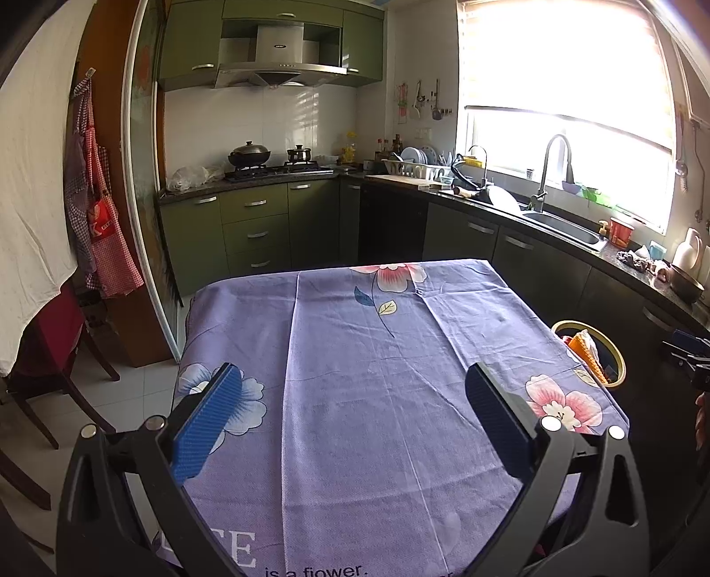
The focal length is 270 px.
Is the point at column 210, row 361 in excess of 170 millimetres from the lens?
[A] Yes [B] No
[A]
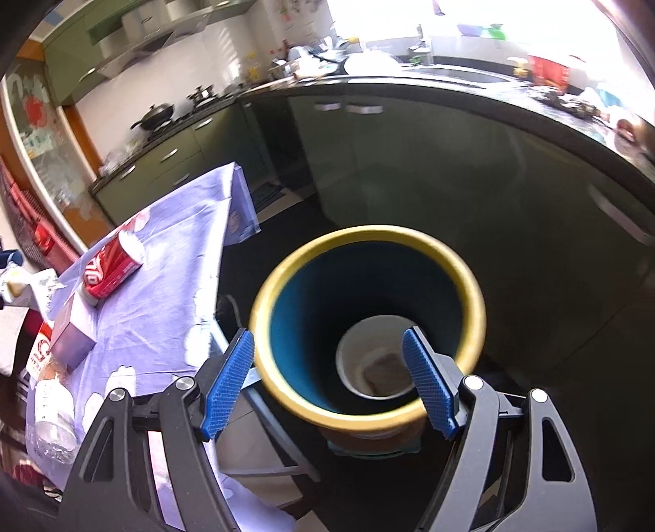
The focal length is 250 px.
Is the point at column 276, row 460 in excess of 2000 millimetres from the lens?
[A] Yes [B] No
[B]
